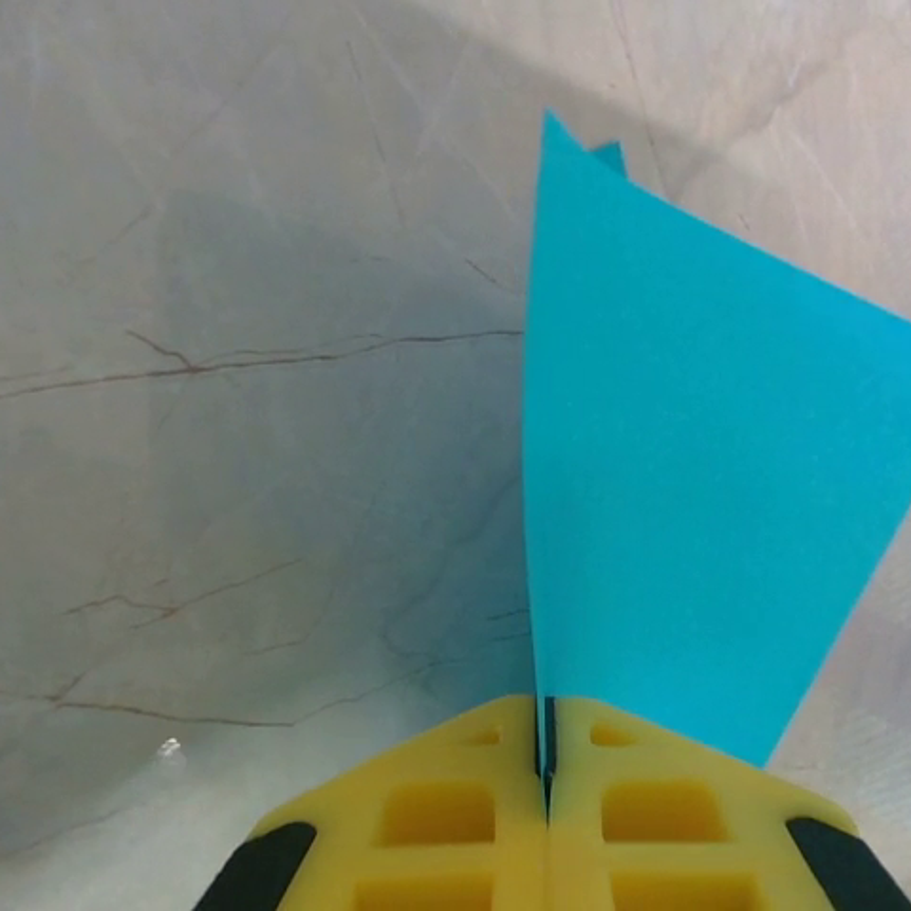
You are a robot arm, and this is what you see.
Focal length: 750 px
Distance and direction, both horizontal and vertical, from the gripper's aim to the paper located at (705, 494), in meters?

right: 0.028m; up: 0.010m

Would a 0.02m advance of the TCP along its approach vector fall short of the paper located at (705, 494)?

yes

